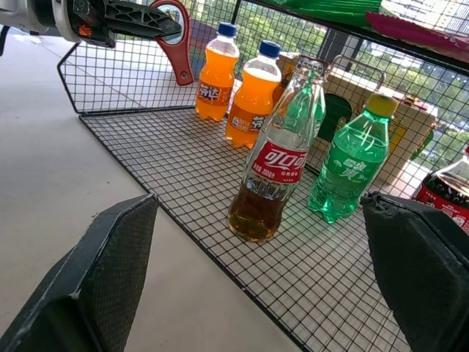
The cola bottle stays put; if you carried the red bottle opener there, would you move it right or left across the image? right
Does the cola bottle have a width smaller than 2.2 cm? No
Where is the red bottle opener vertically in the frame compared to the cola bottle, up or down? up
